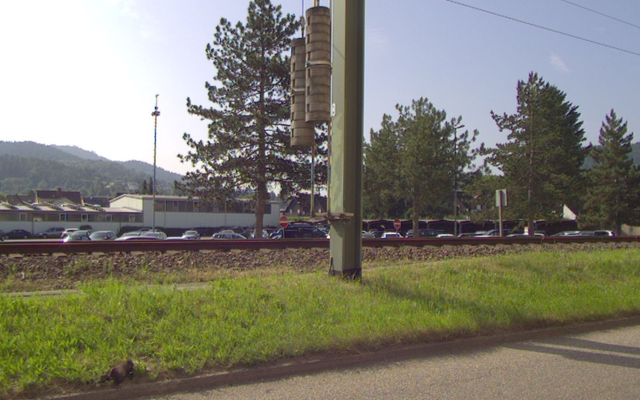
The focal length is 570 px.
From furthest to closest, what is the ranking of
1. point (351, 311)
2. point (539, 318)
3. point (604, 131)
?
point (604, 131)
point (539, 318)
point (351, 311)

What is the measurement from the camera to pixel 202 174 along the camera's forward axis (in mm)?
28968

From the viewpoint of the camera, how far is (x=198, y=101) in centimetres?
3011

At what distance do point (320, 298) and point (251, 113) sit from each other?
21977 mm

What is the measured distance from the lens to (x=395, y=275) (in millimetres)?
9347

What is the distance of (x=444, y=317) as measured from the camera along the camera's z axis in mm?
7196

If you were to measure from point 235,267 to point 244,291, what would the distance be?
6.61 feet

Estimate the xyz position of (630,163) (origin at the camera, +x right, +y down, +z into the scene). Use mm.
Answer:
(24584, -2742, 50168)

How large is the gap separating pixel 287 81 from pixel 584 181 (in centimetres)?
3791

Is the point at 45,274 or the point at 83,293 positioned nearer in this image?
the point at 83,293

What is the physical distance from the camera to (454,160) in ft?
105

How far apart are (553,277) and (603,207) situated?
139ft

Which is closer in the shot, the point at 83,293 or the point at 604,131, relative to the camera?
the point at 83,293

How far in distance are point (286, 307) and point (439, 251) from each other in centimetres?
631

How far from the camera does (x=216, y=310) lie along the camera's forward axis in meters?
6.25

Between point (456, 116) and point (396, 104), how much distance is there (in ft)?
11.8

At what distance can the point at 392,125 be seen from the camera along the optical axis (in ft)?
117

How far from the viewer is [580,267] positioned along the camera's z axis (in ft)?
38.4

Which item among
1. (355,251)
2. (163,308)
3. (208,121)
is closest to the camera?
(163,308)

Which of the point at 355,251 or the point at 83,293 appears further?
the point at 355,251

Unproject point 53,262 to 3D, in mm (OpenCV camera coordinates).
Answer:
(-3842, 855, 7749)

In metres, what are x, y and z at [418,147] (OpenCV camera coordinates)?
(5.32, -2.77, 32.81)

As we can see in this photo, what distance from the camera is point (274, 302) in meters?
6.98
